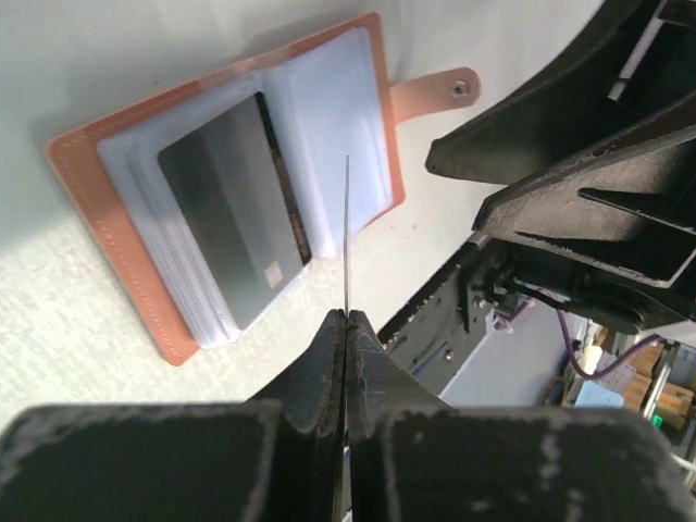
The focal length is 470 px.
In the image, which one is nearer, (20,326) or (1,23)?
(1,23)

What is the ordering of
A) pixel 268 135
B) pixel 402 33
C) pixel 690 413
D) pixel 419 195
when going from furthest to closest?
1. pixel 690 413
2. pixel 419 195
3. pixel 402 33
4. pixel 268 135

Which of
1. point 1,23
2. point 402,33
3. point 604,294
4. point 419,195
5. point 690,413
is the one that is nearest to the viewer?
point 1,23

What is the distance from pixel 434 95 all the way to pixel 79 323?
0.20 m

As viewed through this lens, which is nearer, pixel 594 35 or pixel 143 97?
pixel 143 97

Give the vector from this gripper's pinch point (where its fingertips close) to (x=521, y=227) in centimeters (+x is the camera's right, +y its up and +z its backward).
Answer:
(6.2, 3.0, -1.6)

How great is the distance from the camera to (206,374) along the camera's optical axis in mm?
221

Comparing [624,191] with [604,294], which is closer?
[624,191]

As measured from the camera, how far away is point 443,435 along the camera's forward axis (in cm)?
3.2

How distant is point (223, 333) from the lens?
0.19 m

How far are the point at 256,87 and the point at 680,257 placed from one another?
0.17 metres

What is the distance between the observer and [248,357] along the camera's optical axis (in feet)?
0.78

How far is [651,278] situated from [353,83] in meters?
0.15

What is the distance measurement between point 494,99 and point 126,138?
0.936 feet

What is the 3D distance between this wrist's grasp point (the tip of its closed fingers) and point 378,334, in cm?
18.4

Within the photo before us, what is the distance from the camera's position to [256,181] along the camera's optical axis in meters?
0.19

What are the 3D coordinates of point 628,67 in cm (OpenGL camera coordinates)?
(12.1, 8.4, -20.0)

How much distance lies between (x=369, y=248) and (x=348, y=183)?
0.220 ft

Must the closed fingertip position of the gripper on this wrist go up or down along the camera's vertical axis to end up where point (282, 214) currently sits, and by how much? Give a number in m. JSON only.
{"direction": "up", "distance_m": 0.039}

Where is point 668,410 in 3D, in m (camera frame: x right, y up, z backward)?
(2.606, -1.218, -3.743)

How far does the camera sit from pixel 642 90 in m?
0.20

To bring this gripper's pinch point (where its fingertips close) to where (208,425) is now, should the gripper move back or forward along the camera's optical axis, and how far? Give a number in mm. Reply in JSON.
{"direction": "back", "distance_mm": 117}

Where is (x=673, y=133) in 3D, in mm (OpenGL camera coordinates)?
(105, 41, -149)

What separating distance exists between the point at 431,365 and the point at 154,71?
0.31m

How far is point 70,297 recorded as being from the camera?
163mm

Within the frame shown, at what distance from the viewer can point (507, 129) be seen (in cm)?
20.5

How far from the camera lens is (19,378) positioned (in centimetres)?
15.8
